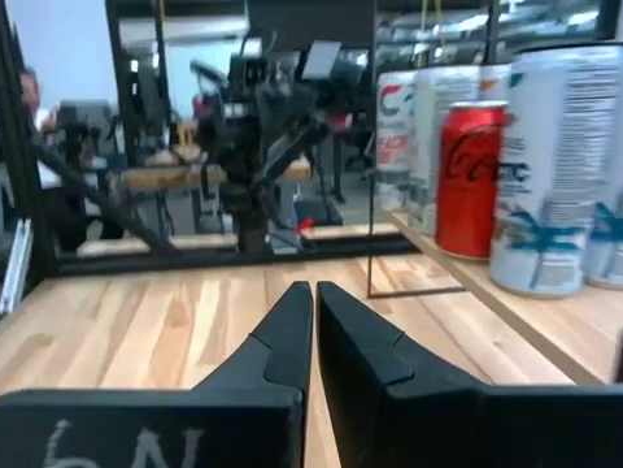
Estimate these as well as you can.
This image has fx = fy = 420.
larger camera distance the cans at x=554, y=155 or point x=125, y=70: Point x=125, y=70
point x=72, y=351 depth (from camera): 0.482 m
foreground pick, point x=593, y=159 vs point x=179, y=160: Point x=593, y=159
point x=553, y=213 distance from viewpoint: 0.262 m
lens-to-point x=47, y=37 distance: 2.956 m
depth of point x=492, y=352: 0.477 m
